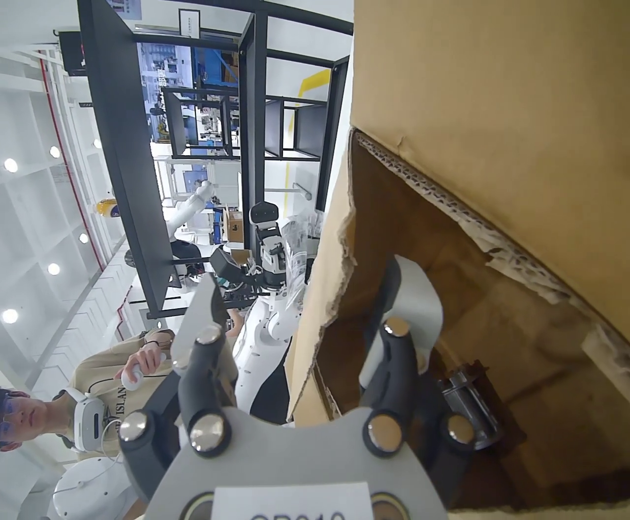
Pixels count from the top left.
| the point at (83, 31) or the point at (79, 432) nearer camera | The point at (83, 31). |
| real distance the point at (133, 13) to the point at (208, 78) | 106.9 centimetres. |
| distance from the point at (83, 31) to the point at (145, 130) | 32.3 centimetres. |
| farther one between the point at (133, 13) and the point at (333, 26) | The point at (133, 13). |
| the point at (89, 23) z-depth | 41.1 centimetres. |
